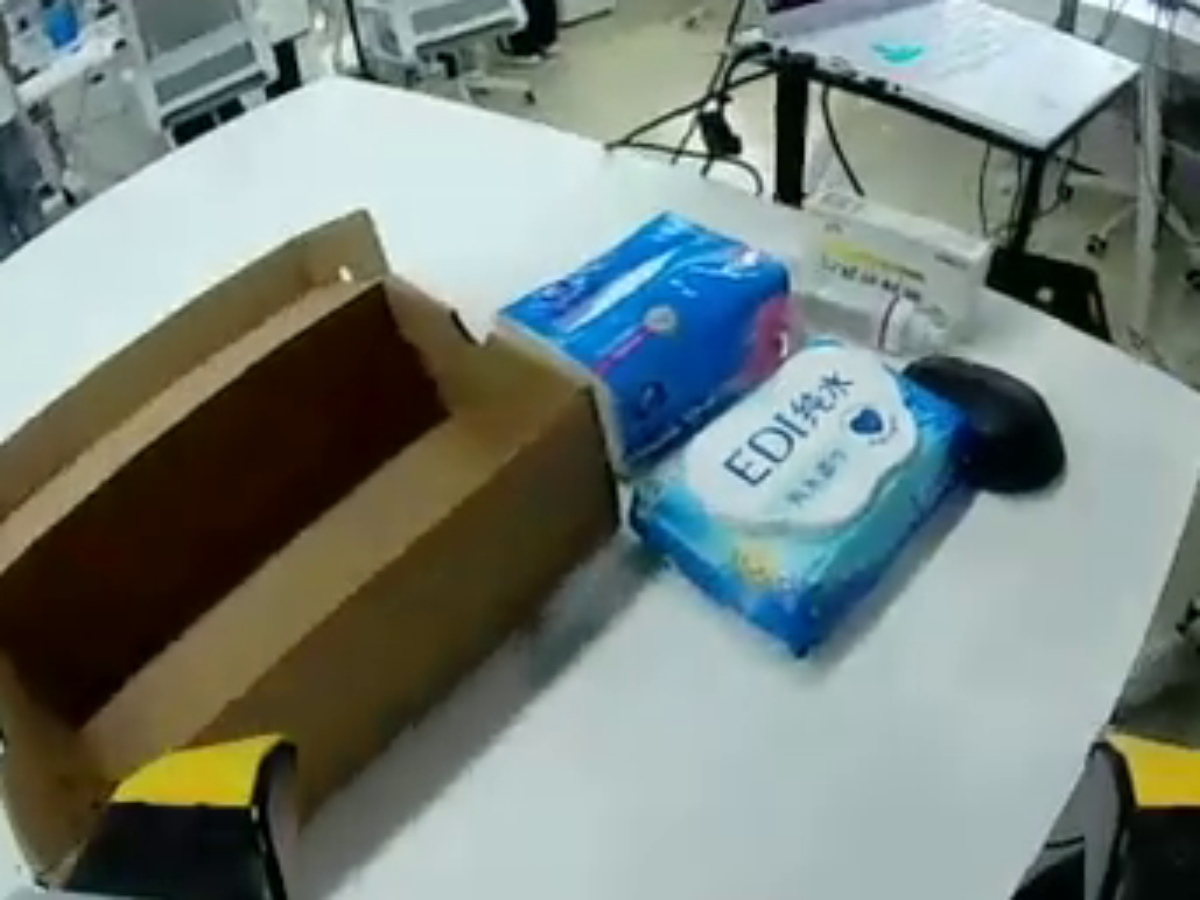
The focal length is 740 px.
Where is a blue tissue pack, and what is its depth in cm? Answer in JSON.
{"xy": [788, 506], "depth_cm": 28.4}
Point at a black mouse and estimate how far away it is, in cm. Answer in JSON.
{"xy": [1012, 442], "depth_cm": 34.3}
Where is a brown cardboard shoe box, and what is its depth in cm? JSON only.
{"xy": [306, 502], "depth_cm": 35.9}
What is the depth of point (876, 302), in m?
0.424
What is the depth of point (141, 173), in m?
0.784
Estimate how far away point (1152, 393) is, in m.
0.401
